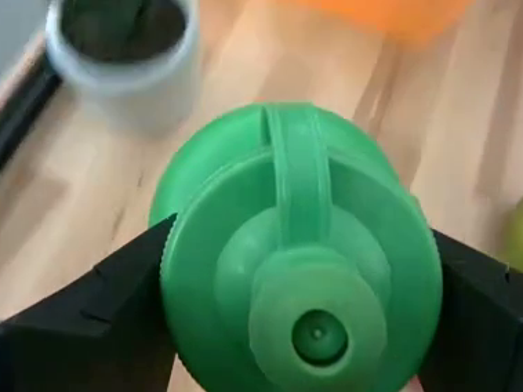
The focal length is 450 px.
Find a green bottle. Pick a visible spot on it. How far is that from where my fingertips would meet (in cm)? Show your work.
Where the fingertips would meet: pixel (289, 228), depth ≈ 11.0 cm
Green bottle: pixel (301, 262), depth ≈ 6.6 cm
Ahead = object depth - fingertip depth = 6.6 - 11.0 = -4.4 cm
Right of the fingertips ≈ -0.2 cm
Down from the fingertips ≈ -0.2 cm
Total distance = √(ahead² + right² + down²) = √((-4.4)² + (-0.2)² + (-0.2)²) = 4.4 cm
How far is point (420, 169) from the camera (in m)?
0.34
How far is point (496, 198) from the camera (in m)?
0.33
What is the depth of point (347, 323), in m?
0.07
